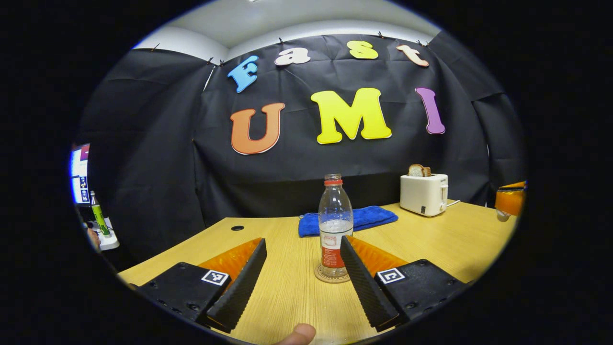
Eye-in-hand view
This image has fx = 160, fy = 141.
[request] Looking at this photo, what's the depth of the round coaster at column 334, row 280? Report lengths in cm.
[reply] Estimated at 19.8 centimetres.
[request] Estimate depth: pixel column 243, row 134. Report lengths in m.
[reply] Looks like 0.651 metres.
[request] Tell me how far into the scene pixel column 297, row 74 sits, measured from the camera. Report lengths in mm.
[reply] About 636 millimetres from the camera.
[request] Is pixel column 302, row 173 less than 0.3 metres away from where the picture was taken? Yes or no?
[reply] no
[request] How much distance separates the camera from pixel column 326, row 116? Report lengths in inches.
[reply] 23.6 inches.
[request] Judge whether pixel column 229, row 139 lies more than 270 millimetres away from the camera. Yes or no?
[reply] yes
